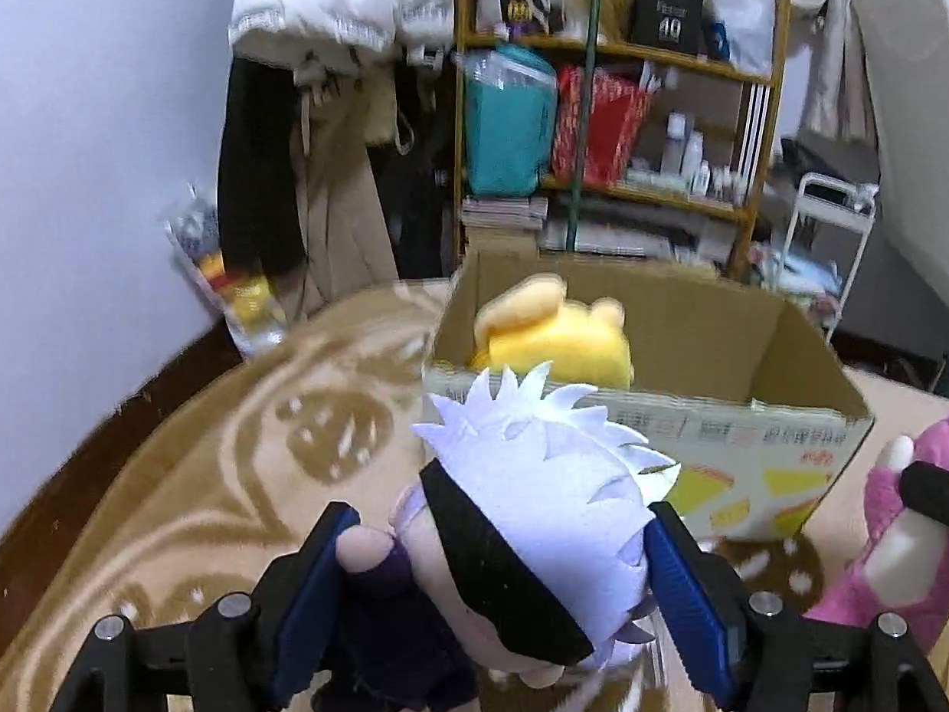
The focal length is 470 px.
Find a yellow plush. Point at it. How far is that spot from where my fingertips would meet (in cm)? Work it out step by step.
Where the fingertips would meet: at (498, 509), depth ≈ 13.1 cm
Yellow plush: at (551, 338), depth ≈ 19.2 cm
Forward = object depth - fingertip depth = 19.2 - 13.1 = 6.1 cm
Right of the fingertips ≈ 2.2 cm
Down from the fingertips ≈ -5.4 cm
Straight-line distance = √(forward² + right² + down²) = √(6.1² + 2.2² + (-5.4)²) = 8.4 cm
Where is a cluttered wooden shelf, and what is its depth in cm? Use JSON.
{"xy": [613, 139], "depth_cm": 88.6}
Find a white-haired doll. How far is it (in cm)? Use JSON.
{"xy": [545, 498], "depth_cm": 9.9}
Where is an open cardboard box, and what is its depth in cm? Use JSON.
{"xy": [798, 375], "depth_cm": 28.6}
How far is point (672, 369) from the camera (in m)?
0.357
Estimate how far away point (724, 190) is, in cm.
96.2
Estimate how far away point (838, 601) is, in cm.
15.2
